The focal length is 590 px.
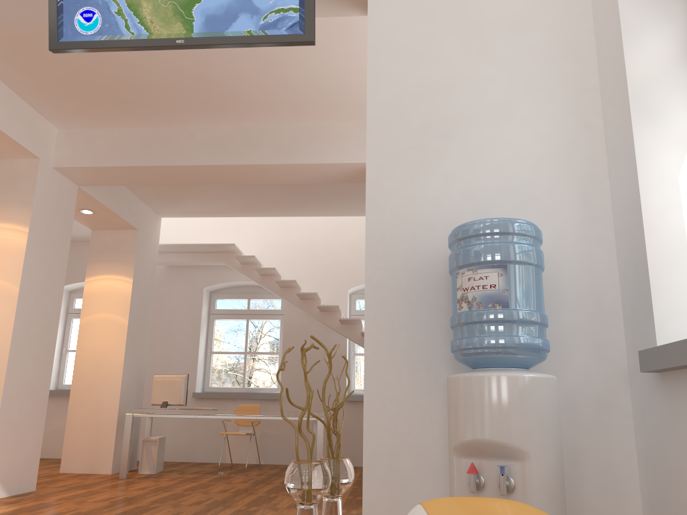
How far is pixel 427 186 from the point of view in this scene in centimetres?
280

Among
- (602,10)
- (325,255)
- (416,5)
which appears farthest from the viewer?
(325,255)

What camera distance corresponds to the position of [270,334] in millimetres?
11298

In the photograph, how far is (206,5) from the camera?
3025 millimetres

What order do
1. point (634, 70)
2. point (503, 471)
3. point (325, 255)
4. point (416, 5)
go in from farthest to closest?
1. point (325, 255)
2. point (416, 5)
3. point (634, 70)
4. point (503, 471)

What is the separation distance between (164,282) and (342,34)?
20.6ft

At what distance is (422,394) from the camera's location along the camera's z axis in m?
2.56

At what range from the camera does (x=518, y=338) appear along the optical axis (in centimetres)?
216

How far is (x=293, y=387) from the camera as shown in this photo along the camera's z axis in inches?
352

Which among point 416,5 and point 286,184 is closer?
point 416,5

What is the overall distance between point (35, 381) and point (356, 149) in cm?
365

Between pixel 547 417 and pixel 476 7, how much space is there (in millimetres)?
2056

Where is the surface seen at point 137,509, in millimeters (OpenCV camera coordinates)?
(-1575, 1928, 4542)

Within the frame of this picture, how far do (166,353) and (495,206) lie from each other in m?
7.53

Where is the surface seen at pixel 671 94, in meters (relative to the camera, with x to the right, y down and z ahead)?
(1.38, -0.69, 2.50)

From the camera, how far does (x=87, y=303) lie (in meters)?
7.50

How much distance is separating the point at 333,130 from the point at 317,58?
1.09 m

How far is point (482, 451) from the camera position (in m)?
2.11

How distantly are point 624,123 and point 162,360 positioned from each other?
26.4 feet

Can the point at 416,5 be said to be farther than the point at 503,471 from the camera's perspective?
Yes

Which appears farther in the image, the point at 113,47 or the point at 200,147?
the point at 200,147

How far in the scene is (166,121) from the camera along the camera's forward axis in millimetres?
5636

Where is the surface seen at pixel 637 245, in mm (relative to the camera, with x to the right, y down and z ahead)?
(1197, -48, 2427)
